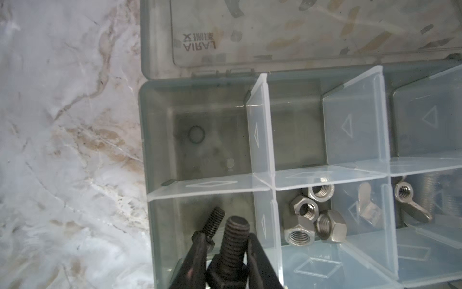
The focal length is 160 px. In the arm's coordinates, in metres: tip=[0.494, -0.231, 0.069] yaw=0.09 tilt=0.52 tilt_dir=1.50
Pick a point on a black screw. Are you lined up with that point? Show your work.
Black screw: at (233, 248)
Where the gripper would land: (228, 241)
Offset right in the picture ≈ 0.001 m
Offset up in the picture ≈ 0.004 m
Picture right, in the arm's axes = (cos(yaw), sin(yaw)) = (cos(0.09), sin(0.09)) = (0.996, 0.090)
Picture up, in the arm's axes = (-sin(yaw), cos(yaw)) = (-0.090, 0.996)
Move = offset right · picture right + offset up · picture up = 0.001 · (0.996, 0.090) + 0.004 · (-0.090, 0.996) = (0.001, 0.004) m
New position = tip + move = (0.494, -0.231) + (0.001, 0.004) = (0.495, -0.227) m
Length of the move = √(0.001² + 0.004²) = 0.004 m
Lined up (within 0.02 m)? 0.004 < 0.02, so yes
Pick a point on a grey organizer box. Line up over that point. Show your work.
Grey organizer box: at (247, 135)
Where the gripper would land: (228, 241)
Offset right in the picture ≈ 0.022 m
Offset up in the picture ≈ 0.064 m
Picture right, in the arm's axes = (cos(yaw), sin(yaw)) = (cos(0.09), sin(0.09)) = (0.996, 0.090)
Picture up, in the arm's axes = (-sin(yaw), cos(yaw)) = (-0.090, 0.996)
Move = offset right · picture right + offset up · picture up = 0.022 · (0.996, 0.090) + 0.064 · (-0.090, 0.996) = (0.016, 0.066) m
New position = tip + move = (0.494, -0.231) + (0.016, 0.066) = (0.510, -0.165) m
Length of the move = √(0.016² + 0.066²) = 0.068 m
Lined up to begin with (within 0.02 m)? 0.068 ≥ 0.02, so no
